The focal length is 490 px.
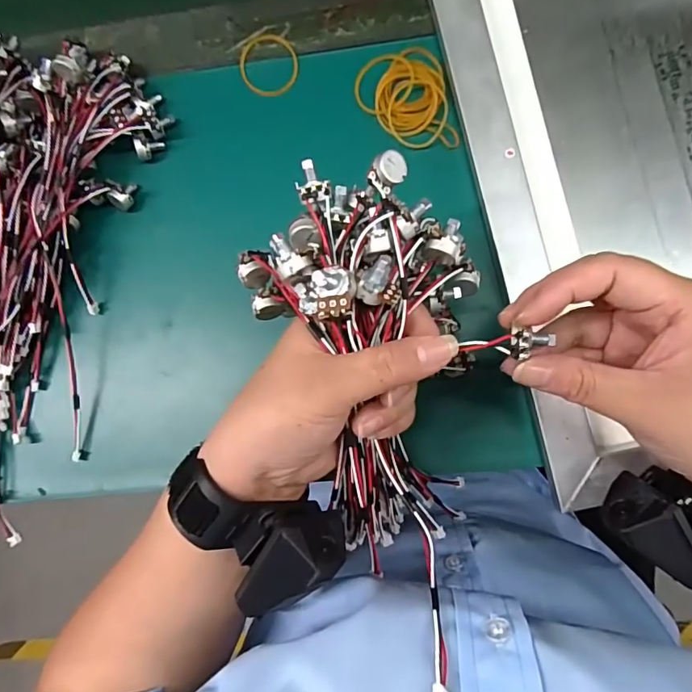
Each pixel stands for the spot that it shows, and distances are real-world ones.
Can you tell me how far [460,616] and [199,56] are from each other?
40.0 cm

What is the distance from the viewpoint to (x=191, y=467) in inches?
9.40

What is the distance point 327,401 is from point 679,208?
0.271m

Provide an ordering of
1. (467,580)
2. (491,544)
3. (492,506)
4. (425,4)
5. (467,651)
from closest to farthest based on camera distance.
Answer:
(467,651), (467,580), (491,544), (425,4), (492,506)

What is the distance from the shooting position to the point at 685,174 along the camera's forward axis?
305 mm

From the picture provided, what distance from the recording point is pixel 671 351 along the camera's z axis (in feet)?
0.645

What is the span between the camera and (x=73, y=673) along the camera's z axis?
275 mm

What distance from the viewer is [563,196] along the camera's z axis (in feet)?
1.036

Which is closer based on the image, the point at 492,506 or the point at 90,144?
the point at 90,144

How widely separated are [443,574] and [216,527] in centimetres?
13.8

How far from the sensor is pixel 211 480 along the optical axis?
9.09 inches

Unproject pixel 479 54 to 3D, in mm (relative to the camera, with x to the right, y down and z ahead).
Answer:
(88, -189, 315)

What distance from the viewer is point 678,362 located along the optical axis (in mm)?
194

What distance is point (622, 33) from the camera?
318mm

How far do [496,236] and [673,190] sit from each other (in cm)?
12.2

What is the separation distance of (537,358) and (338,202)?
0.392 ft

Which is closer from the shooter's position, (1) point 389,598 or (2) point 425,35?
(1) point 389,598

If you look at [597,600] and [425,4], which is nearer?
[597,600]

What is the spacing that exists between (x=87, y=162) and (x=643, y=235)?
14.93 inches

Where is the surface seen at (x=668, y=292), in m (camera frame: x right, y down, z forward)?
(0.135, -0.022, 0.193)

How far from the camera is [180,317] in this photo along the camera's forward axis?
1.188 ft

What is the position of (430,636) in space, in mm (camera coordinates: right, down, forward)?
(36, 120, 195)

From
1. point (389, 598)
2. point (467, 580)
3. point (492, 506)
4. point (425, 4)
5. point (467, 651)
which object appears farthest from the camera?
point (492, 506)
